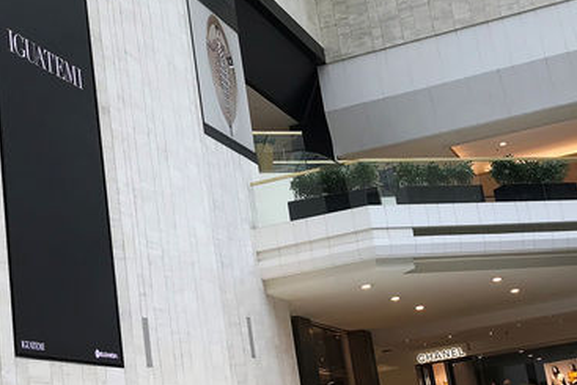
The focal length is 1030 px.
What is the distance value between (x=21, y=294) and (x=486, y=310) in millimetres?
17021

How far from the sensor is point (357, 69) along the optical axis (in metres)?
27.9

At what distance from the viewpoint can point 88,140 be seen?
1397 cm

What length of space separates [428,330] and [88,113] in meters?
15.6

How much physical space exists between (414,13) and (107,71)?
1416cm

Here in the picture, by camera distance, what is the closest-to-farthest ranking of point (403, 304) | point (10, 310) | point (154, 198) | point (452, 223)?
point (10, 310), point (154, 198), point (452, 223), point (403, 304)

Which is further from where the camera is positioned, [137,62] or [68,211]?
[137,62]

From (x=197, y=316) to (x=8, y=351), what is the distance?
5.27 meters

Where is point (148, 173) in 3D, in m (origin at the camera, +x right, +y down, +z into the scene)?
(-2.14, -0.29, 15.71)

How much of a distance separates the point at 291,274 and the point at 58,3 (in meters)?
7.18

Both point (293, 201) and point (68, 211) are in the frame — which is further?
point (293, 201)

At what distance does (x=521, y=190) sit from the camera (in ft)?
66.9

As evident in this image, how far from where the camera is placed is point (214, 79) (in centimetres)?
1981

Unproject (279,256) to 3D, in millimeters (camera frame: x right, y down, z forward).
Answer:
(-181, 1207, 19331)

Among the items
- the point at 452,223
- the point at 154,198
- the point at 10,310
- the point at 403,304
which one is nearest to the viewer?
the point at 10,310

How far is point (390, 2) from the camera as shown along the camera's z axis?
92.2 ft

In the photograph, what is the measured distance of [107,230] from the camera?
13.9m

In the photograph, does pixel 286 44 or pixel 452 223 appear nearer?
pixel 452 223

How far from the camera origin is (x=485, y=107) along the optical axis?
26708 mm

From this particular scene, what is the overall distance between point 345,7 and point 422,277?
33.4 feet

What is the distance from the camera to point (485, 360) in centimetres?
3043

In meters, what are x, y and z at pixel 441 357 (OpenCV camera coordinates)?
(4.31, 4.69, 29.52)

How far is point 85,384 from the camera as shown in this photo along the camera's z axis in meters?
12.4
